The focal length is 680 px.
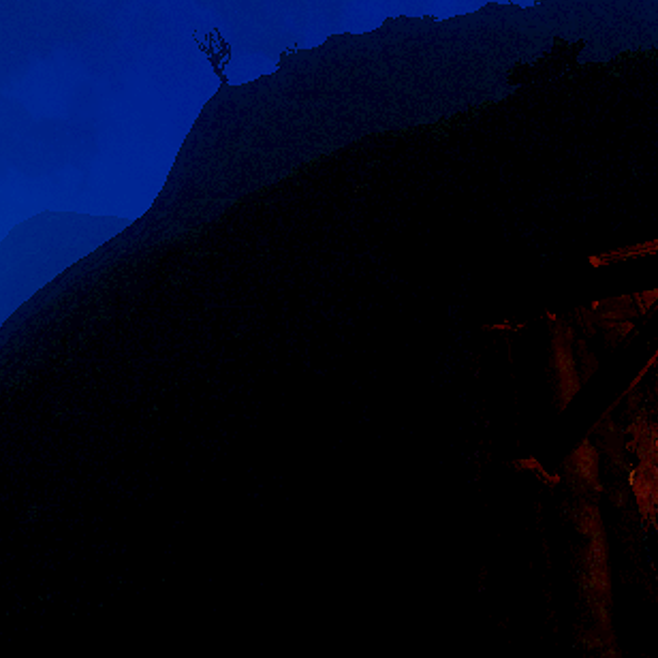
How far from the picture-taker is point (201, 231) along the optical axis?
45.9 feet

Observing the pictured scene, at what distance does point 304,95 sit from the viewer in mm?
35493

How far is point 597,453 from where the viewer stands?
5.94 metres

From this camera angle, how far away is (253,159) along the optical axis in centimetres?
3389

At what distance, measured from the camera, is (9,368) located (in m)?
17.3

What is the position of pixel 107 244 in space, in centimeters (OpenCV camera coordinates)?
(-1079, -430, 3493)

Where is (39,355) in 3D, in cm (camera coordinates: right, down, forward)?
(-639, 53, 1606)

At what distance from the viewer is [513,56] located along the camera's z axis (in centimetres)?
3388

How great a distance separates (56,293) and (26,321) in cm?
170

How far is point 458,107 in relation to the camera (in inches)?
1206

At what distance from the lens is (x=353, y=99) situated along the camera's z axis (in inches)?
1334

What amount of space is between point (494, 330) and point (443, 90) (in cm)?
3064

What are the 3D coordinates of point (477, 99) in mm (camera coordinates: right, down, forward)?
(7011, -10855, 31071)

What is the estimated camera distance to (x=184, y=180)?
37563 mm
